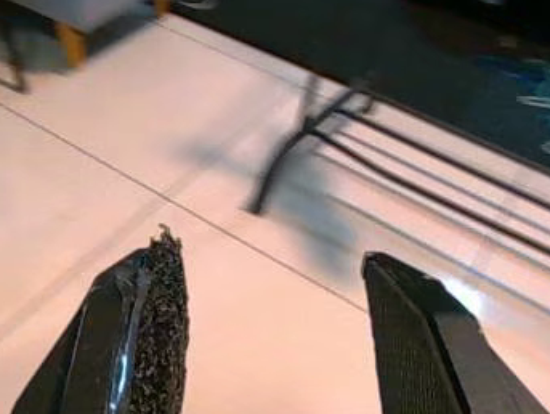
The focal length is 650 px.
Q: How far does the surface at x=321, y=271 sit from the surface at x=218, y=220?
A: about 193mm
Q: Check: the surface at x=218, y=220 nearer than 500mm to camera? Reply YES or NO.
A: NO
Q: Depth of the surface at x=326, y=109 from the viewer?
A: about 1208mm
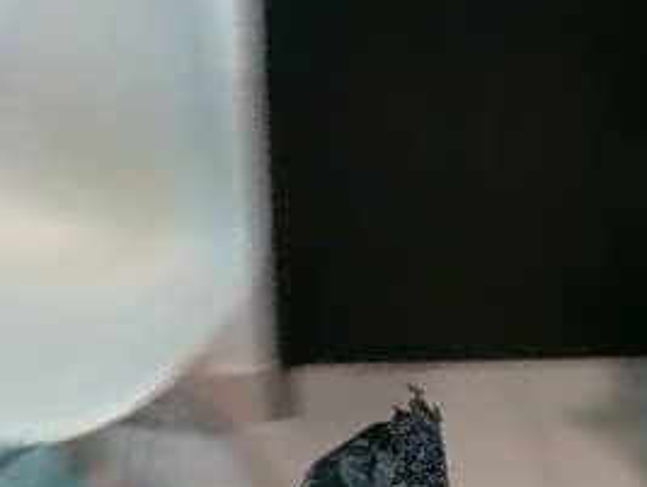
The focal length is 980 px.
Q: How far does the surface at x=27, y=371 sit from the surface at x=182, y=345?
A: about 139mm
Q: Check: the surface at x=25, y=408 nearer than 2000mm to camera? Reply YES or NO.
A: YES
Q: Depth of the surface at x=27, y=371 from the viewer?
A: about 937mm
